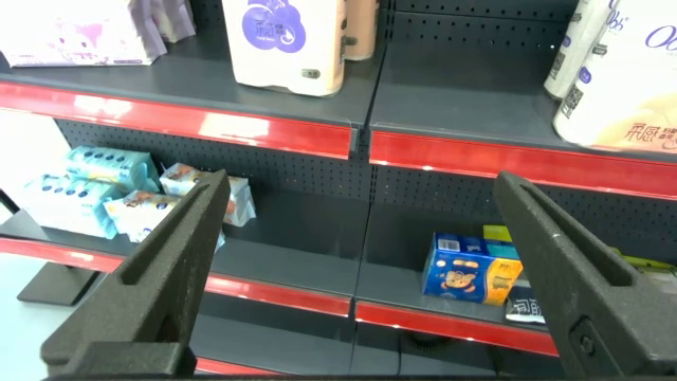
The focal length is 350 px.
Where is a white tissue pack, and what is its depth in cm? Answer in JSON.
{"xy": [286, 32], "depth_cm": 41.4}
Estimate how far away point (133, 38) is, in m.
0.491
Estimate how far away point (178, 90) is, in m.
0.456
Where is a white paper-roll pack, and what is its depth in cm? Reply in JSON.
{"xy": [617, 112], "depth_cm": 35.6}
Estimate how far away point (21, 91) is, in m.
0.475
